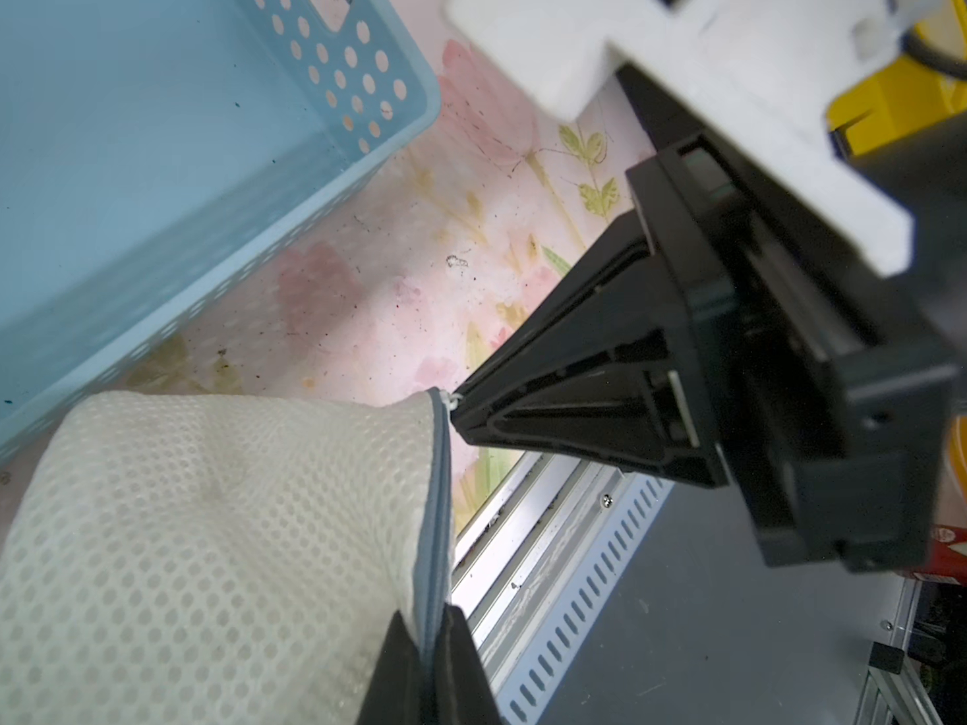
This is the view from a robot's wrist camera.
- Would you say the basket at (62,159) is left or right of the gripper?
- Left.
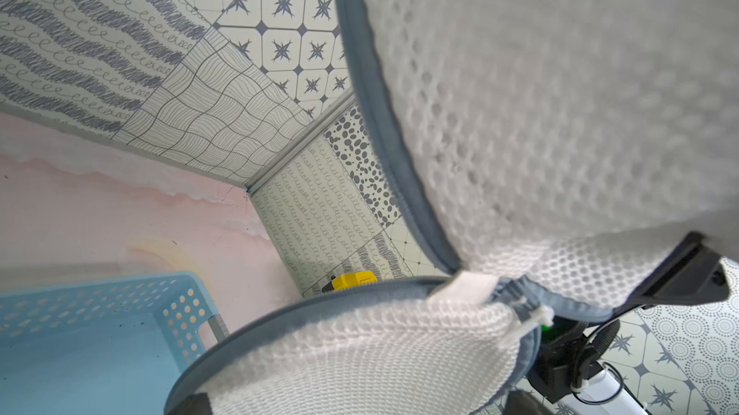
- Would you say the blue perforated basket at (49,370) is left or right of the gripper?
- Left.
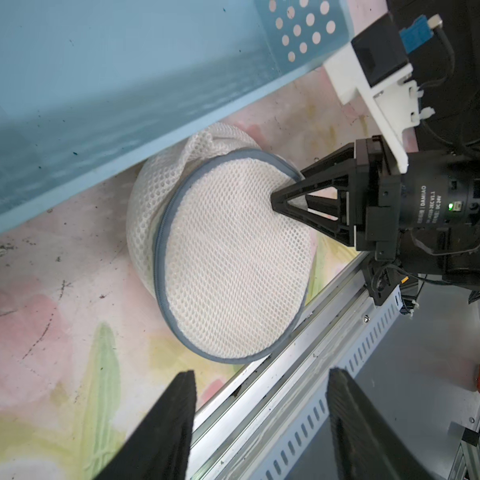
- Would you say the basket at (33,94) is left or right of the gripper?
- Left.
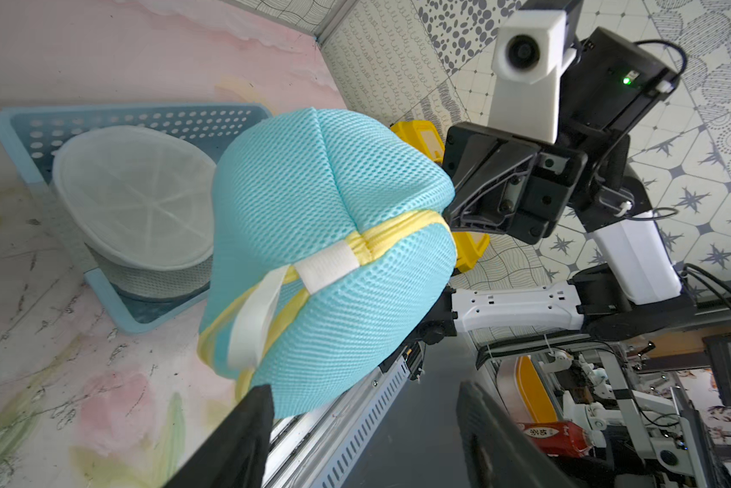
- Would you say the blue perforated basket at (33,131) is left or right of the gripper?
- Left.
